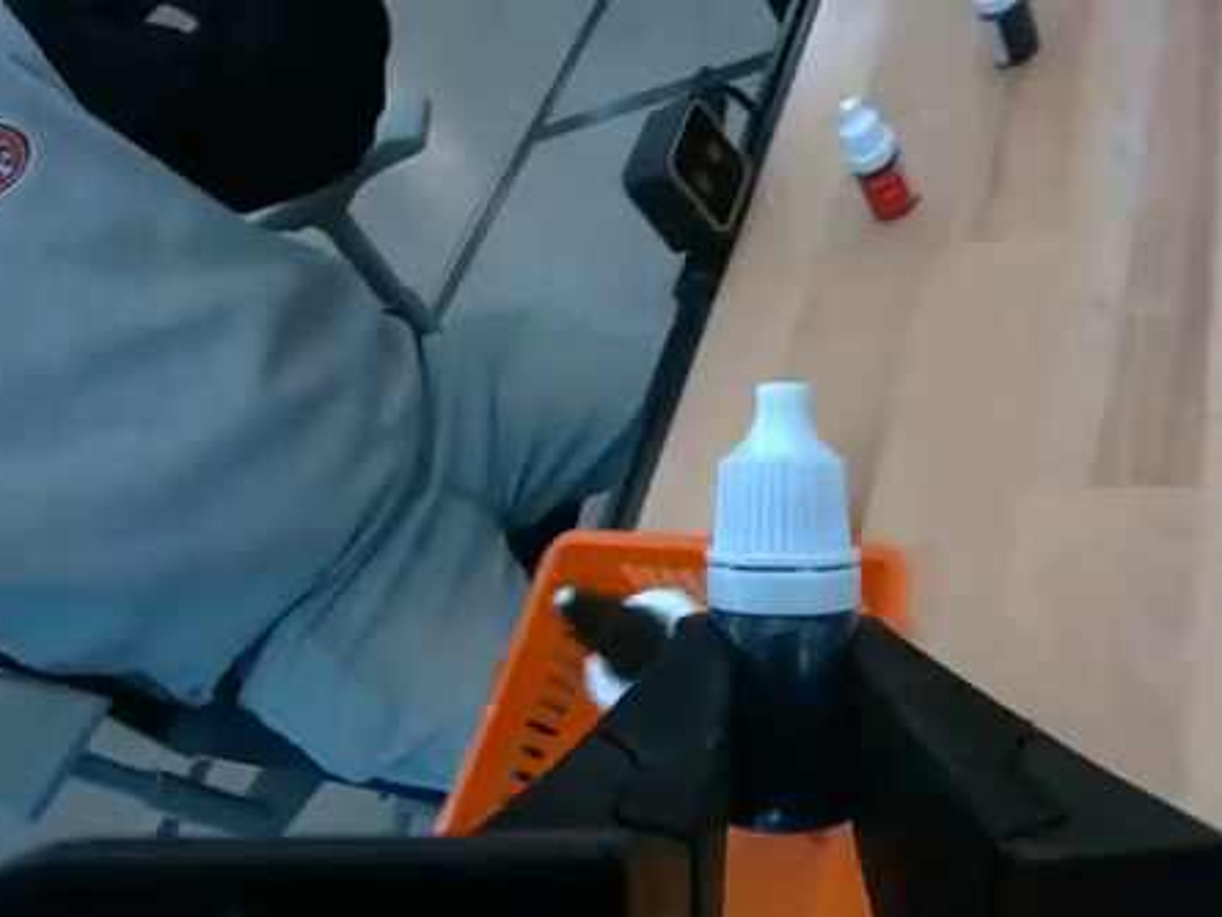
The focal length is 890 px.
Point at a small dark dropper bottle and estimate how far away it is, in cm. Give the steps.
Pixel: (785, 563)
Opposite edges: (784, 384), (784, 830)
Size in the image = 830 - 384 = 446 px
Actual size ≈ 4.8 cm
Distance from the camera = focal length × actual size / size in the image = 890 × 4.8 / 446 = 9.6 cm
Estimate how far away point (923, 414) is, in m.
0.29
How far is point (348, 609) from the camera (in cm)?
73.4
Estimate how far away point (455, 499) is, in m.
0.81
